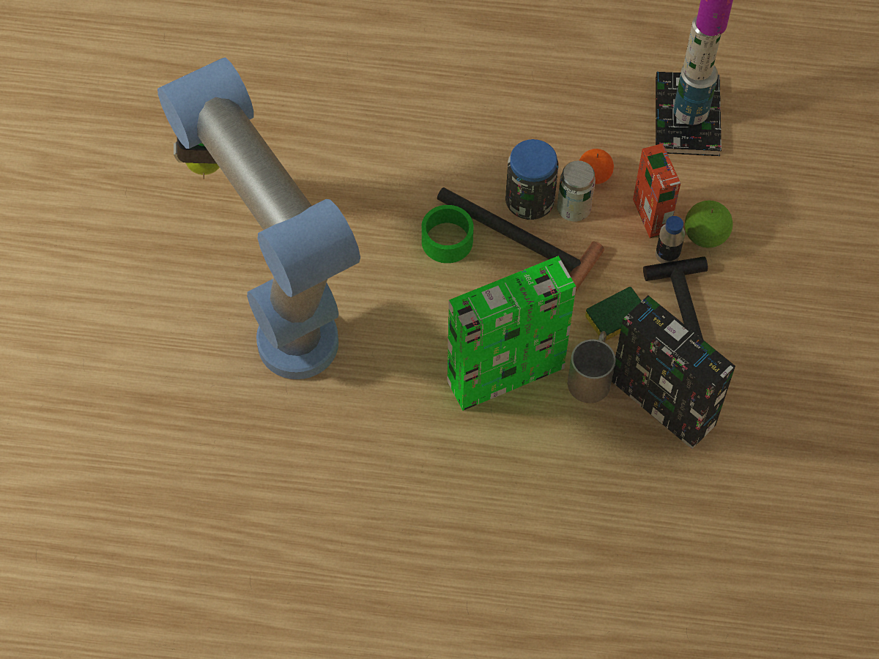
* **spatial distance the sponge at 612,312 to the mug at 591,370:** 0.4 ft.
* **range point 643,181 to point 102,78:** 3.4 ft.
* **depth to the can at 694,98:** 10.5 ft.
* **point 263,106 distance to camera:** 10.8 ft.
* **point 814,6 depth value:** 11.2 ft.
